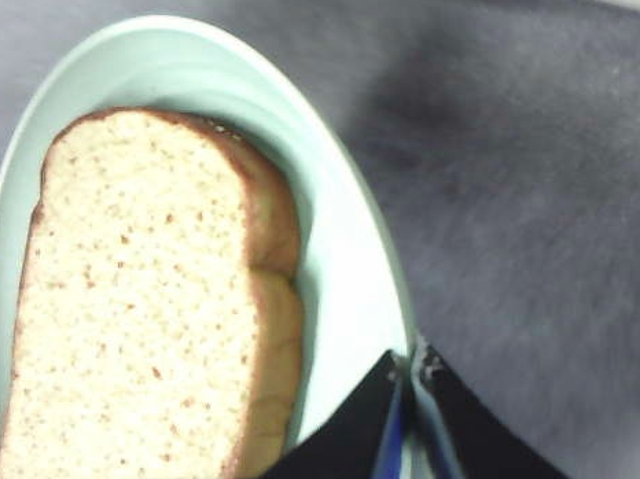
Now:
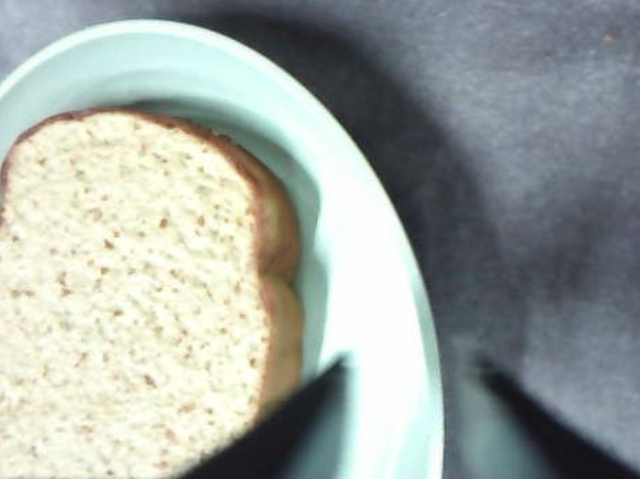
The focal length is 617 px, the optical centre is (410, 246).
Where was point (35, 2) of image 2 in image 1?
out of view
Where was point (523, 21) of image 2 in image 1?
out of view
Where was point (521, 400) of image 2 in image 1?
on the gripper
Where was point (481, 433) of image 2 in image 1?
on the gripper
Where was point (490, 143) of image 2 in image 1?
out of view
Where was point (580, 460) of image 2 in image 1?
on the gripper
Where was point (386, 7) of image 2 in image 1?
out of view
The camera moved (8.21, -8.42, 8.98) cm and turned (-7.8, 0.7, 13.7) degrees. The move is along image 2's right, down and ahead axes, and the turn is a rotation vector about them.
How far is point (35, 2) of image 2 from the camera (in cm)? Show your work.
Match in image 1: out of view, so can't triangulate
Depth by eye ~ 22.4 cm
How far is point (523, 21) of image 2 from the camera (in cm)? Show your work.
Match in image 1: out of view, so can't triangulate
Depth by eye ~ 15.1 cm
